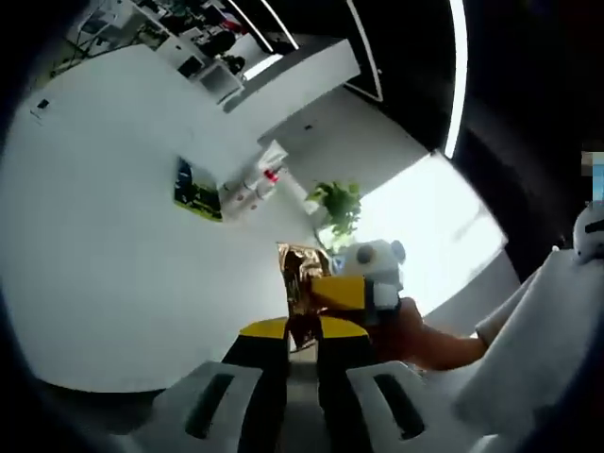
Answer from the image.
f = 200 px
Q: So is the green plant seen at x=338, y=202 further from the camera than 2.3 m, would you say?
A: No.
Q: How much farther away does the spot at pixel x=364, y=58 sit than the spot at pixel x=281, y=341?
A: ~2.25 m.
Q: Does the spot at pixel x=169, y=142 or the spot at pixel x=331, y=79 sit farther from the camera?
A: The spot at pixel x=331, y=79.
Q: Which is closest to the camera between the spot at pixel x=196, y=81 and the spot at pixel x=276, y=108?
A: The spot at pixel x=196, y=81.
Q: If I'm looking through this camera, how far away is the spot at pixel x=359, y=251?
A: ~0.24 m.
